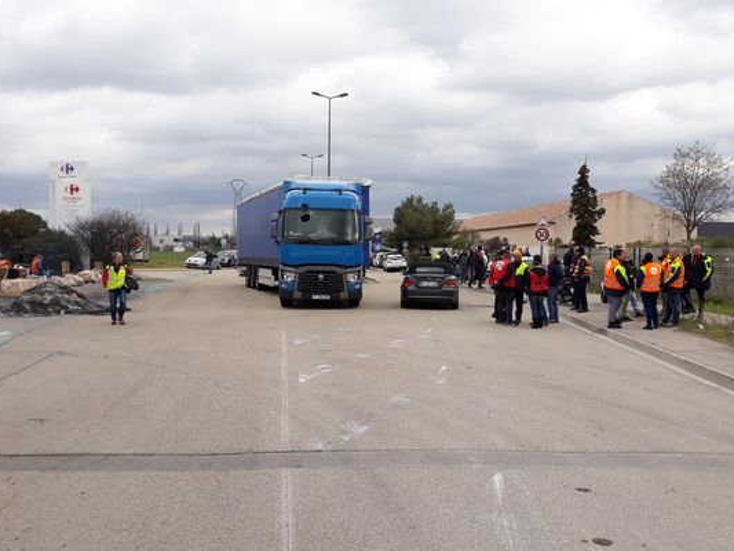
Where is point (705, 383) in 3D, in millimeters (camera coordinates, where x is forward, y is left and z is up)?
(11113, -4607, -1470)

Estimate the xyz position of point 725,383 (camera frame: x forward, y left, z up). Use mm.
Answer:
(11042, -4839, -1461)

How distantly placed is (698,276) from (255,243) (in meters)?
18.3

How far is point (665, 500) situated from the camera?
5628 millimetres

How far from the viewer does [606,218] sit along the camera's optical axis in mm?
79465

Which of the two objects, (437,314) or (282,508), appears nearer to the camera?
(282,508)

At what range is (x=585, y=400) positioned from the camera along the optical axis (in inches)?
370

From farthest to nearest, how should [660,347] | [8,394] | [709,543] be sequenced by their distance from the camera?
[660,347], [8,394], [709,543]

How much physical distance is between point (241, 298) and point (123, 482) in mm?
22386

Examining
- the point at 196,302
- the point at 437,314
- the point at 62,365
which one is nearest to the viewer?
the point at 62,365

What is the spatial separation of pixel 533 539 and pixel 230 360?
7.94 m

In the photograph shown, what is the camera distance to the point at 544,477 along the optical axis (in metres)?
6.11

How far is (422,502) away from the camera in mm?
5479

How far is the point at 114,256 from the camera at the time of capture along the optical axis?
18039mm

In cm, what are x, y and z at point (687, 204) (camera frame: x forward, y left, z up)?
(5354, -2102, 465)

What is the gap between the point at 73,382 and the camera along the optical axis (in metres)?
10.4

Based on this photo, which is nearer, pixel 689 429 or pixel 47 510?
pixel 47 510

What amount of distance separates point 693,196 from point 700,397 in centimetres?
4708

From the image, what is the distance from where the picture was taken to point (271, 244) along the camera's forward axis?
27.8 meters

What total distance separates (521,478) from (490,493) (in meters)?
0.48

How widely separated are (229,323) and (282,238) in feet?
15.3

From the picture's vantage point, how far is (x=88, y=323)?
60.6ft

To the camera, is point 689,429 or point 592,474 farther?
point 689,429
